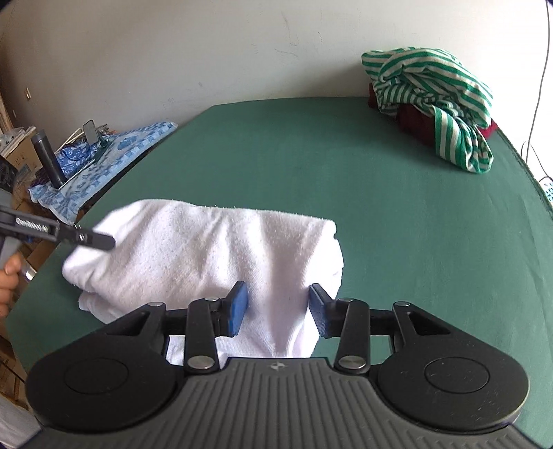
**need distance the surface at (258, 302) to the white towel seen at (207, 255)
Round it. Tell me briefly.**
Around 5 cm, point to point.

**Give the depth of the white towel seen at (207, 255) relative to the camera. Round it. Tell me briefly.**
Maybe 18 cm.

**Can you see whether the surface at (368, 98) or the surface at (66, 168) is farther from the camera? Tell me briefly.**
The more distant is the surface at (66, 168).

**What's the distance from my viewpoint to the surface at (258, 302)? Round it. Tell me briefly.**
Around 15 cm.

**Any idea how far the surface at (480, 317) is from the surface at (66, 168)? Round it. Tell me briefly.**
Roughly 110 cm.

